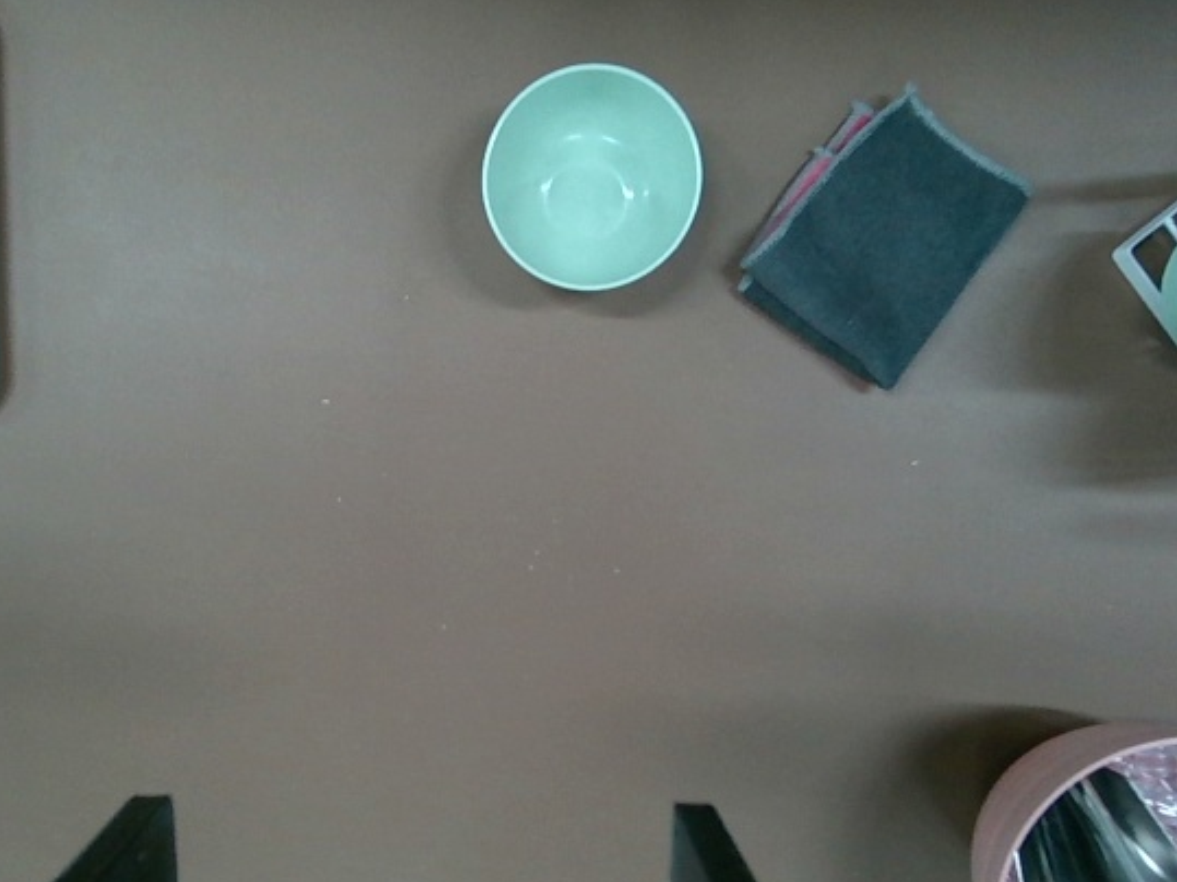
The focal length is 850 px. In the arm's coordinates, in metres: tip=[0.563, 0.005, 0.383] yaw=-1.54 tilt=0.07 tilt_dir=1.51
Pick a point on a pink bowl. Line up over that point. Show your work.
Pink bowl: at (1009, 832)
Where the gripper would land: (504, 542)
Error right in the picture ≈ 0.280 m
Error up in the picture ≈ -0.155 m
Picture right, in the arm's axes = (cos(yaw), sin(yaw)) = (cos(-1.54), sin(-1.54)) = (0.031, -1.000)
Picture up, in the arm's axes = (-sin(yaw), cos(yaw)) = (1.000, 0.031)
Move = error right * picture right + error up * picture up = 0.280 * (0.031, -1.000) + (-0.155) * (1.000, 0.031) = (-0.146, -0.285) m
Goal = tip + move = (0.563, 0.005) + (-0.146, -0.285) = (0.417, -0.280) m
Length of the move = sqrt((-0.146)^2 + (-0.285)^2) = 0.320 m
Lined up before the move (within 0.02 m)? 0.320 >= 0.02, so no
